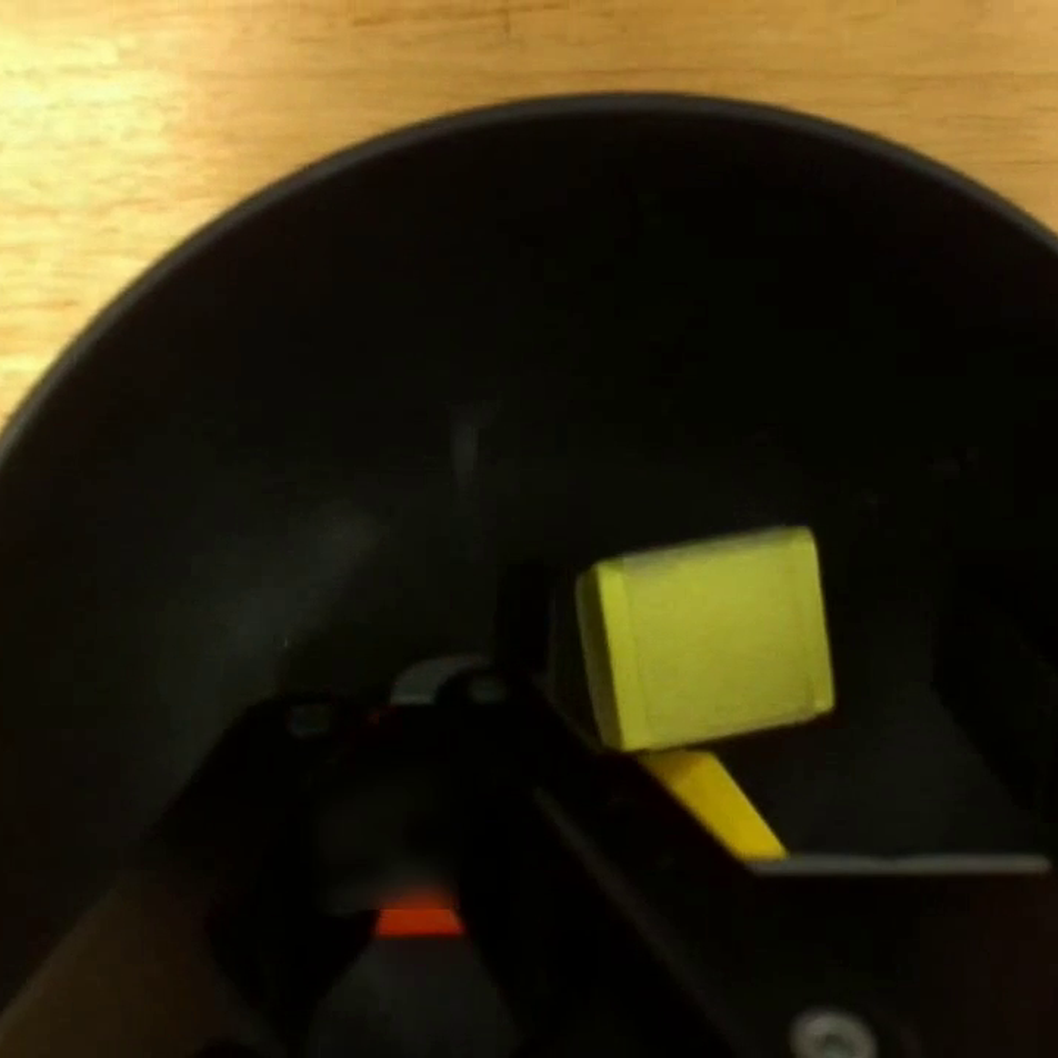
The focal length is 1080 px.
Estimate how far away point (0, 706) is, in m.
0.135
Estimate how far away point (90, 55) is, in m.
0.172
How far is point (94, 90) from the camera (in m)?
0.173
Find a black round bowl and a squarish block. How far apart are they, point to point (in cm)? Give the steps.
Black round bowl: at (626, 294), depth ≈ 16.4 cm
Squarish block: at (713, 641), depth ≈ 16.3 cm
Difference in the image plane ≈ 5.4 cm
Depth difference = 16.4 - 16.3 = 0.1 cm
Distance = √(difference in the image plane² + depth difference²) = √(5.4² + 0.1²) = 5.4 cm
